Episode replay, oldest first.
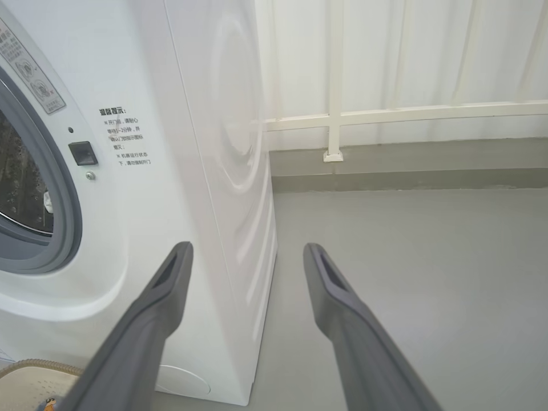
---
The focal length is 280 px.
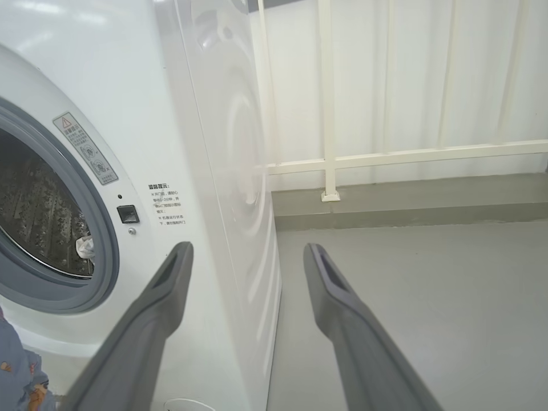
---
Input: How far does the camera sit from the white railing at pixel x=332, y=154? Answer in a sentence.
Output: Along the camera's viewing axis, the white railing at pixel x=332, y=154 is 46.7 inches out.
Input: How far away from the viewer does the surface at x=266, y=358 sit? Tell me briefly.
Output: The depth of the surface at x=266, y=358 is 21.5 inches.
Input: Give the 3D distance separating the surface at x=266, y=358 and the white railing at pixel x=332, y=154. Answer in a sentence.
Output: The surface at x=266, y=358 and the white railing at pixel x=332, y=154 sit about 33.8 inches from each other.
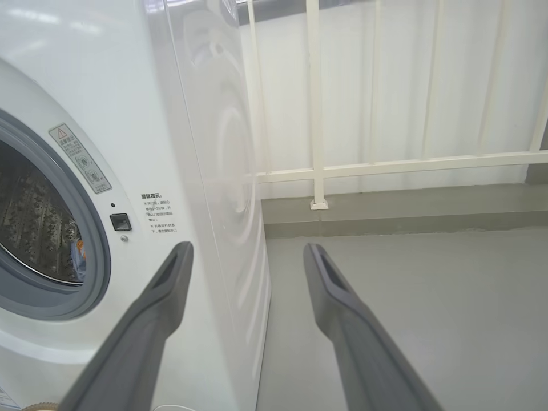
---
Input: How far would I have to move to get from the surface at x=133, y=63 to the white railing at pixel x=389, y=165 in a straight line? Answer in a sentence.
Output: The segment joining the surface at x=133, y=63 and the white railing at pixel x=389, y=165 has a length of 44.0 inches.
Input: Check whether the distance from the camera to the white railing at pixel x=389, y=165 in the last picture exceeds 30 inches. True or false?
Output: true
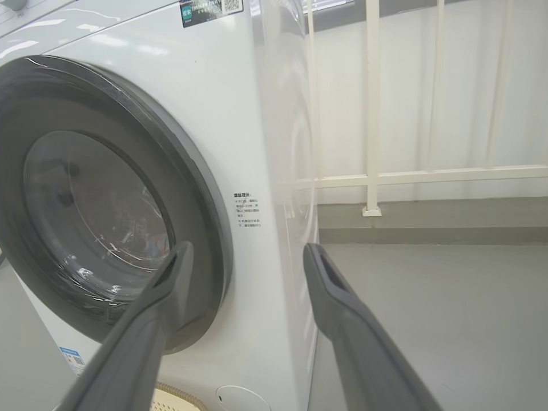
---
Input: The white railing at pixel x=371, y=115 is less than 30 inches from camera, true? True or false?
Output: false
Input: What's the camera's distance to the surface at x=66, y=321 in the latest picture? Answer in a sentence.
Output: Along the camera's viewing axis, the surface at x=66, y=321 in the latest picture is 19.0 inches out.
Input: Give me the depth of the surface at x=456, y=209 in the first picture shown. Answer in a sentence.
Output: Measured from the camera, the surface at x=456, y=209 in the first picture shown is 37.1 inches away.
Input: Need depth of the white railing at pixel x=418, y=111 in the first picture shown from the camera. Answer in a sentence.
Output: Looking through the camera, the white railing at pixel x=418, y=111 in the first picture shown is about 42.0 inches away.
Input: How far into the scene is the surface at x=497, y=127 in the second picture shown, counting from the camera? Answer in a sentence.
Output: The surface at x=497, y=127 in the second picture shown appears at a camera distance of 43.3 inches.
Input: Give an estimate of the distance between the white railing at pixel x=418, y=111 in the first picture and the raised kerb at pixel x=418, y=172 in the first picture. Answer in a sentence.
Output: A string stretched from the white railing at pixel x=418, y=111 in the first picture to the raised kerb at pixel x=418, y=172 in the first picture would measure 8.7 inches.
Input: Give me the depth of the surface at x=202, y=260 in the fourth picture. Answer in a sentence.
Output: The z-distance from the camera to the surface at x=202, y=260 in the fourth picture is 13.8 inches.
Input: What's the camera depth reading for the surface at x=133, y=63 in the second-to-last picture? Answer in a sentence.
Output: The camera depth at the surface at x=133, y=63 in the second-to-last picture is 9.2 inches.
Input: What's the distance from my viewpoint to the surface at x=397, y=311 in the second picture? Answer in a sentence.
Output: From the look of it, the surface at x=397, y=311 in the second picture is 29.2 inches from the camera.
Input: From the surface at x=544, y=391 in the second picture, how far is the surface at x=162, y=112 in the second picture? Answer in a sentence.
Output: The estimated distance from the surface at x=162, y=112 in the second picture to the surface at x=544, y=391 in the second picture is 30.9 inches.
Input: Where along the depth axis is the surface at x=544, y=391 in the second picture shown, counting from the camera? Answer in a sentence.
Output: In camera coordinates, the surface at x=544, y=391 in the second picture shown has a depth of 20.3 inches.
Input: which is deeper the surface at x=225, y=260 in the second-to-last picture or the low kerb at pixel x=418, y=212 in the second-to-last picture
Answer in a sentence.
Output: Of the surface at x=225, y=260 in the second-to-last picture and the low kerb at pixel x=418, y=212 in the second-to-last picture, the more remote from the camera is the low kerb at pixel x=418, y=212 in the second-to-last picture.
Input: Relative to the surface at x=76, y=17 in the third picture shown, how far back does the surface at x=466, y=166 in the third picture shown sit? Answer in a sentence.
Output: The range offset of the surface at x=466, y=166 in the third picture shown beyond the surface at x=76, y=17 in the third picture shown is 36.6 inches.
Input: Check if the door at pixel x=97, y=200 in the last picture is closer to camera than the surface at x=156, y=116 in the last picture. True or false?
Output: false
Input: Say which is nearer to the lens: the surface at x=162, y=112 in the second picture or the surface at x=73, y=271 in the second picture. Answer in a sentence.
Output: The nearer to the camera, of the surface at x=162, y=112 in the second picture and the surface at x=73, y=271 in the second picture, is the surface at x=162, y=112 in the second picture.
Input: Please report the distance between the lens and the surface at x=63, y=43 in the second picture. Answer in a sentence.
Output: Along the camera's viewing axis, the surface at x=63, y=43 in the second picture is 8.8 inches out.
